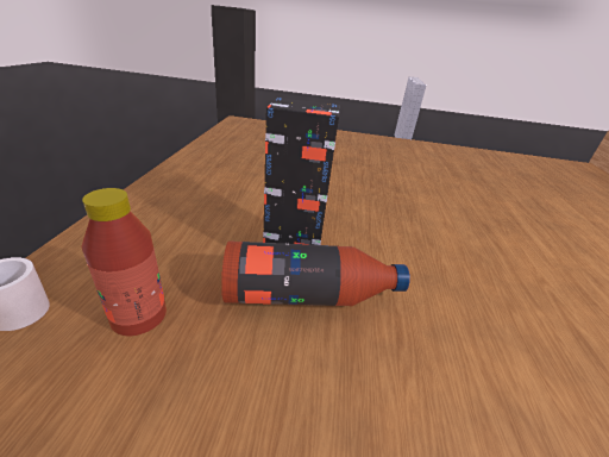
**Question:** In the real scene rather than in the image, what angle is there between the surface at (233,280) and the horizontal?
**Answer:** about 64°

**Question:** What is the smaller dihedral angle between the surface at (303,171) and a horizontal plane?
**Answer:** about 90°

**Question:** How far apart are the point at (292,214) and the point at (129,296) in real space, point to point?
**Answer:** about 17.4 cm

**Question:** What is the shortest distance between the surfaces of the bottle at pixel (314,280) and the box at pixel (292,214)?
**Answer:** about 0.4 cm

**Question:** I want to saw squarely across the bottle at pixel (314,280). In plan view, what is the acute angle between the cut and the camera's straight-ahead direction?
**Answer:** about 3°

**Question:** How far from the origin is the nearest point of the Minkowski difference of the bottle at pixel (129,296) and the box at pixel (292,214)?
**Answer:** about 11.7 cm

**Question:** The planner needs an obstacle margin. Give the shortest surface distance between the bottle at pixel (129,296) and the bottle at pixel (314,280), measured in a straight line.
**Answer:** about 5.8 cm

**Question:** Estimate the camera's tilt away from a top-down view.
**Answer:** about 57°

